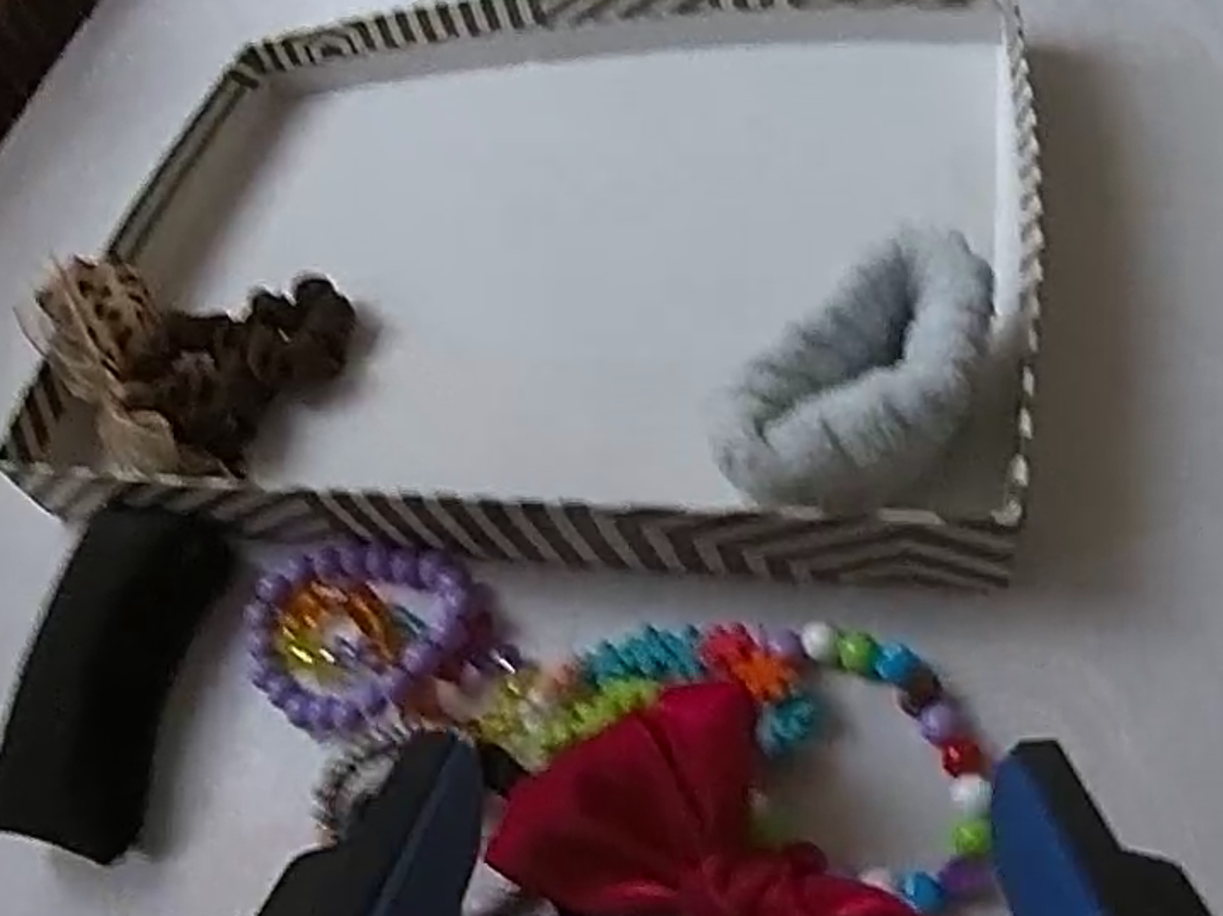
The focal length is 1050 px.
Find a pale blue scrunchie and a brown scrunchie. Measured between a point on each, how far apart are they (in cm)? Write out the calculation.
Pale blue scrunchie: pixel (861, 373), depth ≈ 24.5 cm
Brown scrunchie: pixel (264, 331), depth ≈ 31.2 cm
Offset across the image ≈ 18.3 cm
Depth offset = 31.2 - 24.5 = 6.7 cm
Distance = sqrt(offset across the image^2 + depth offset^2) = sqrt(18.3^2 + 6.7^2) = 19.5 cm
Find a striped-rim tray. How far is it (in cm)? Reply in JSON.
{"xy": [605, 526], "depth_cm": 24.3}
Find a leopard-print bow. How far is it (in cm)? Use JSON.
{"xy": [103, 331], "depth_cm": 30.4}
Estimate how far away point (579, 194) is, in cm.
34.6
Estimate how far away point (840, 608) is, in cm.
25.0
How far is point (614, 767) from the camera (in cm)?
20.9
